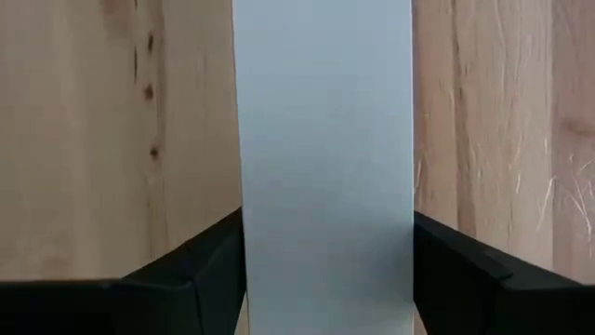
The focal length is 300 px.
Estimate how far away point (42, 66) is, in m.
0.133
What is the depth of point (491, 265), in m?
0.065
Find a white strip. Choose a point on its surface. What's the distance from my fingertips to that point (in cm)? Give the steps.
Where the fingertips would meet: pixel (327, 220), depth ≈ 10.9 cm
White strip: pixel (323, 49), depth ≈ 7.8 cm
Ahead = object depth - fingertip depth = 7.8 - 10.9 = -3.1 cm
Right of the fingertips ≈ -0.4 cm
Down from the fingertips ≈ -4.9 cm
Distance = sqrt(ahead^2 + right^2 + down^2) = sqrt((-3.1)^2 + (-0.4)^2 + (-4.9)^2) = 5.8 cm
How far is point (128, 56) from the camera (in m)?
0.132
